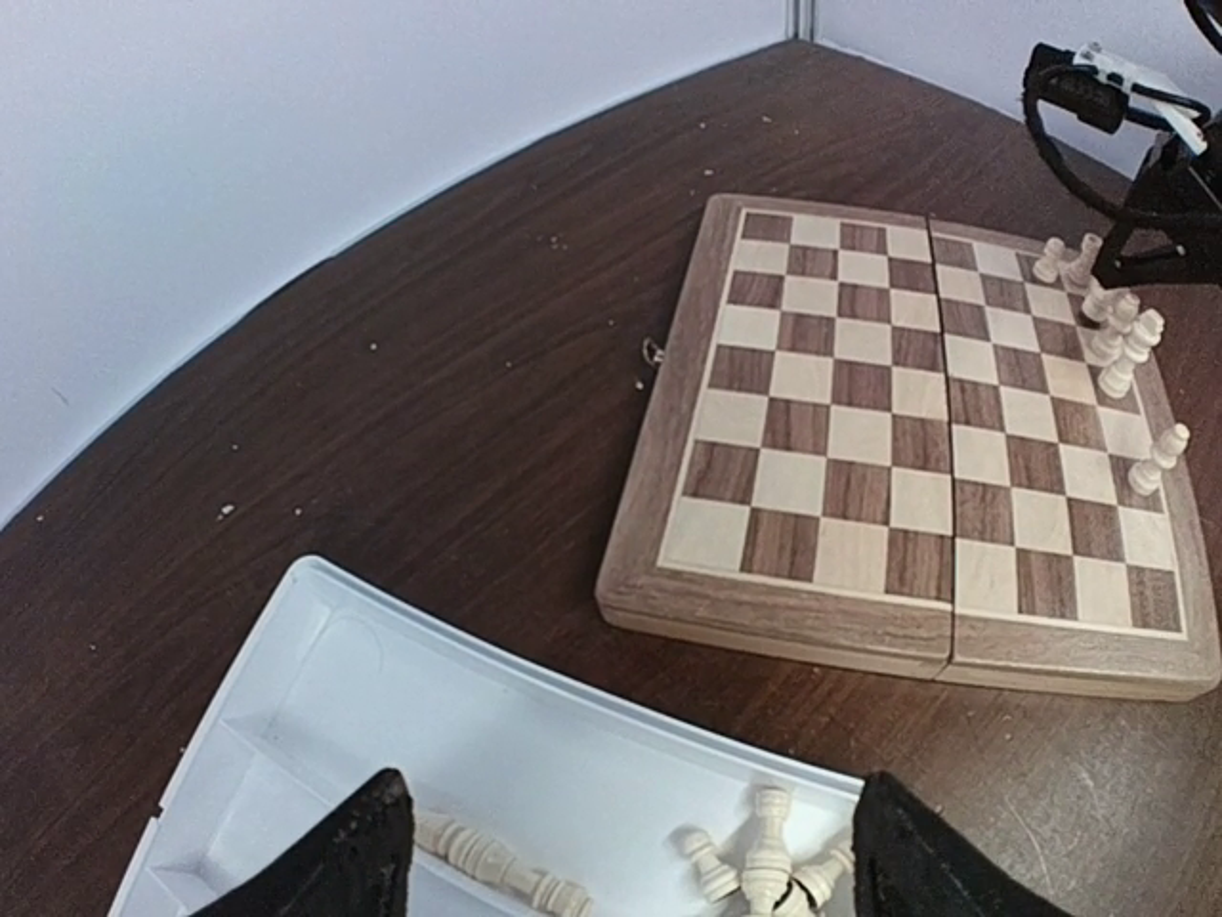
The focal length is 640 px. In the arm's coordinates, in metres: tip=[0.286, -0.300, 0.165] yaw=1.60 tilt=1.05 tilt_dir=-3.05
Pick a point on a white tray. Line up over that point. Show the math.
White tray: at (382, 688)
Spot straight below the gripper: (675, 851)
Offset right in the picture ≈ -0.126 m
Offset up in the picture ≈ 0.064 m
Picture right, in the arm's axes = (cos(yaw), sin(yaw)) = (cos(1.60), sin(1.60)) = (-0.029, 1.000)
Picture up, in the arm's axes = (-sin(yaw), cos(yaw)) = (-1.000, -0.029)
Move = offset right × picture right + offset up × picture up = -0.126 × (-0.029, 1.000) + 0.064 × (-1.000, -0.029) = (-0.060, -0.128) m
Target = tip + move = (0.286, -0.300) + (-0.060, -0.128) = (0.226, -0.428) m
Distance to move = √((-0.060)² + (-0.128)²) = 0.141 m
Already lined up (within 0.02 m)? 0.141 ≥ 0.02, so no
